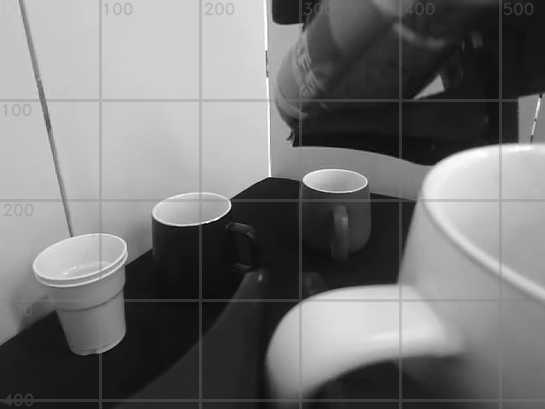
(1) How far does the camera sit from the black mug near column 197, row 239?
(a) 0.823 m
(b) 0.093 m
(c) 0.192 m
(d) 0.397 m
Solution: d
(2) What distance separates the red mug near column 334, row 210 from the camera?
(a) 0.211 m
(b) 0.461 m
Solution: b
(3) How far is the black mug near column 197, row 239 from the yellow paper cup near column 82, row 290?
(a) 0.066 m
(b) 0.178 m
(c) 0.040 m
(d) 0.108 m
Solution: d
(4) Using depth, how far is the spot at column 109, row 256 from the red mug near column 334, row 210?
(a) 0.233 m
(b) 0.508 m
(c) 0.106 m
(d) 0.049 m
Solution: a
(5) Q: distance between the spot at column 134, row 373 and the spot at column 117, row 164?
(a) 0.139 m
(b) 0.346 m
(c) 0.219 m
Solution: c
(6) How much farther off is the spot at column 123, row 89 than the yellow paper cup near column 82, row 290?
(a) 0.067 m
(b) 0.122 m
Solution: b
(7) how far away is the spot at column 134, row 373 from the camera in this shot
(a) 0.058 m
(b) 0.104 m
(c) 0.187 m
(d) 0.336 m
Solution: d
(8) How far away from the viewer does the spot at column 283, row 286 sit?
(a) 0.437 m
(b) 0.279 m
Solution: a
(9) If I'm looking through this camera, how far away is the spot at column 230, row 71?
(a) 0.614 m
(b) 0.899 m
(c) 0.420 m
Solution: a
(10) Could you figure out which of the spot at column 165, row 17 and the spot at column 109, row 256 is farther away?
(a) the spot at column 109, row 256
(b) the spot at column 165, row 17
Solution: b
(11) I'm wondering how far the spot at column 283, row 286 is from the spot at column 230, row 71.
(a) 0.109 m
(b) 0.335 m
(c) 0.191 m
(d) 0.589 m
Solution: b
